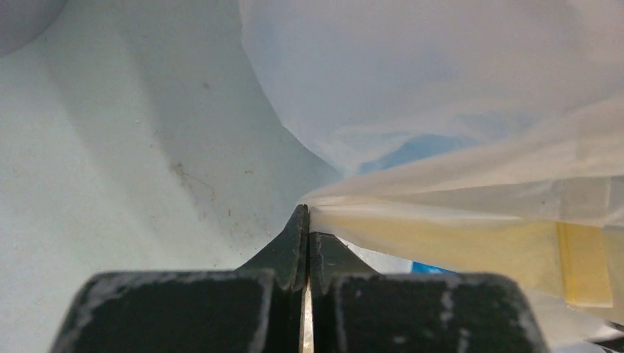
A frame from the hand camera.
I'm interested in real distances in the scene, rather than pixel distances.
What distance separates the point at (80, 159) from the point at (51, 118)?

3.0 cm

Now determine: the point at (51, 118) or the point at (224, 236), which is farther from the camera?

the point at (224, 236)

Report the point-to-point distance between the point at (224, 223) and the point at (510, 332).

24.1 cm

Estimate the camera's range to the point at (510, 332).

3.0 cm

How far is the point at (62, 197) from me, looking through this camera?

20.1 cm

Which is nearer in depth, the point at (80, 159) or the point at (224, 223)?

the point at (80, 159)

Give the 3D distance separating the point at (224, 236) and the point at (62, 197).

10.9 cm

